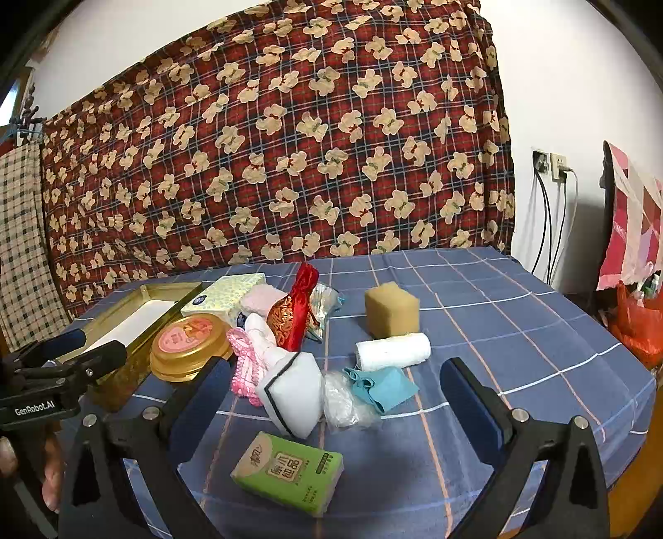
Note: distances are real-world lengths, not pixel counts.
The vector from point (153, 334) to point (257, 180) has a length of 413 mm.
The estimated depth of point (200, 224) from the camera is 578 mm.
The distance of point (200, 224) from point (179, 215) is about 70 mm.
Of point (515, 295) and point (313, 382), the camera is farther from point (515, 295).
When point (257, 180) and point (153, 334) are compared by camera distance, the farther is point (257, 180).
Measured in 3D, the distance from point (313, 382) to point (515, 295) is 372 mm.
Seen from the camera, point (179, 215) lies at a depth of 561 mm.
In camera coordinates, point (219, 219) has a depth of 577 mm.
